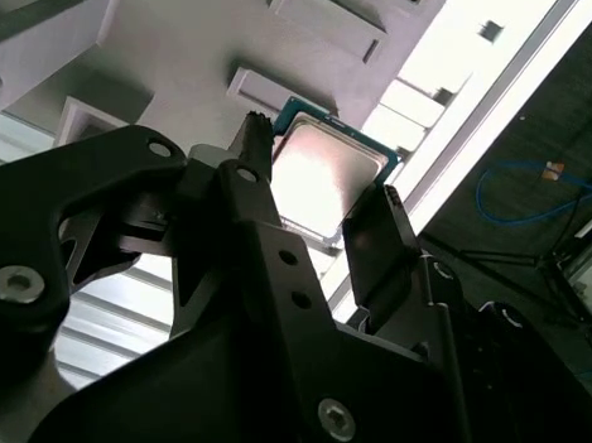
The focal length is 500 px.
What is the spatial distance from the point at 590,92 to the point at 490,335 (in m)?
1.256

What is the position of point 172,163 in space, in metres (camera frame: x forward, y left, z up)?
(0.106, 0.026, 0.012)

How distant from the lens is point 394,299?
12.4 centimetres

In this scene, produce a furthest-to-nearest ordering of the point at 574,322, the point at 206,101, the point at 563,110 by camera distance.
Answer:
the point at 563,110
the point at 574,322
the point at 206,101

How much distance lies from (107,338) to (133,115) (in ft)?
0.669

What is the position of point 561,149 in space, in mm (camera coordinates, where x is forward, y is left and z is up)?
(1228, -647, 176)

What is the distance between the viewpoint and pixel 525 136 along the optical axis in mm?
1211

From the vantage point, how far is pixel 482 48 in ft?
0.855

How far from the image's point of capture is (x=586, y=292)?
1.295 m

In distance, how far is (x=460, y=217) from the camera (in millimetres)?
1339

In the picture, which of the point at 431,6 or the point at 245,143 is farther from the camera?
the point at 431,6

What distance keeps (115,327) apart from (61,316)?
329 mm

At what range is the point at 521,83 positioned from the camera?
27.0cm

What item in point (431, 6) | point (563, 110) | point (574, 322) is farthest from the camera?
point (563, 110)

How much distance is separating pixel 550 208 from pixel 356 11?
1256 mm

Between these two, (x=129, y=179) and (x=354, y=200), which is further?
(x=354, y=200)

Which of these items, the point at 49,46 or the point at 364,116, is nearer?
the point at 49,46

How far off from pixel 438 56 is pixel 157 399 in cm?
24.6

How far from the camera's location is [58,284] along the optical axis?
0.223ft

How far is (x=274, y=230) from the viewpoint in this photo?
94 millimetres

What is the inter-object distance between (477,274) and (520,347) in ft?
4.628

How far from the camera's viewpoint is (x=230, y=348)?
75 millimetres

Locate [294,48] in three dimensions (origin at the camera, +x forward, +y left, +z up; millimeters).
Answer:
(252, 1, 88)
